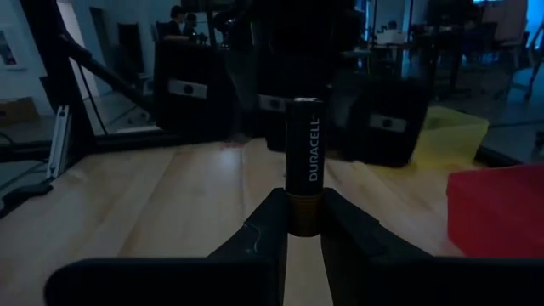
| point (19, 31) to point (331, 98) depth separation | 3.59 m |
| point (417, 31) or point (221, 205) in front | point (221, 205) |
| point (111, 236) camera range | 0.33 m |
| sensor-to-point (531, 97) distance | 3.46 m |
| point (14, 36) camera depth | 3.77 m |
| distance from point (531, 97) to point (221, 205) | 4.60 m |
